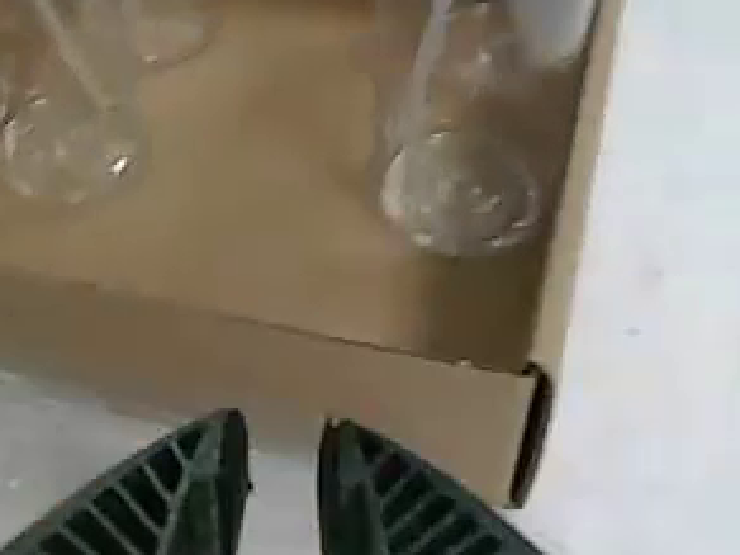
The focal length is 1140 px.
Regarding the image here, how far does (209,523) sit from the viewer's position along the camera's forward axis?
0.399ft

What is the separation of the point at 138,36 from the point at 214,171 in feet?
0.151

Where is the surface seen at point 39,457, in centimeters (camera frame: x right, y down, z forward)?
(-7.3, 4.0, 25.0)

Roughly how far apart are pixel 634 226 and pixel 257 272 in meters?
0.097

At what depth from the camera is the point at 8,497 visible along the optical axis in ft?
0.799

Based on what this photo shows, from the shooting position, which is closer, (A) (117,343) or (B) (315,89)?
(A) (117,343)

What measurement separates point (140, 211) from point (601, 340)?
12.4 cm

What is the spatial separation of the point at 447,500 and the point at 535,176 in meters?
0.180

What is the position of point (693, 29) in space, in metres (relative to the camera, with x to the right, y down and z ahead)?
(0.094, -0.073, 0.339)

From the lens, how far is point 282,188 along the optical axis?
30.9cm

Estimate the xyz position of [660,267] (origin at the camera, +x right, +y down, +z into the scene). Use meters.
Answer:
(0.072, -0.003, 0.286)

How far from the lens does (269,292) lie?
28.6 centimetres

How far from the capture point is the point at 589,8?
258mm

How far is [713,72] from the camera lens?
1.079 ft

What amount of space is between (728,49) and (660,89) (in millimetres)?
28

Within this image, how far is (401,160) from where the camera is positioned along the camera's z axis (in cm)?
29.2

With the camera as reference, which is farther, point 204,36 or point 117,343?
point 204,36

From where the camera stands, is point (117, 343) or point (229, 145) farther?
point (229, 145)

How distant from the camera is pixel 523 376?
0.661 ft

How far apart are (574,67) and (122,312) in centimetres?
11.8

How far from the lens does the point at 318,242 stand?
0.298 m
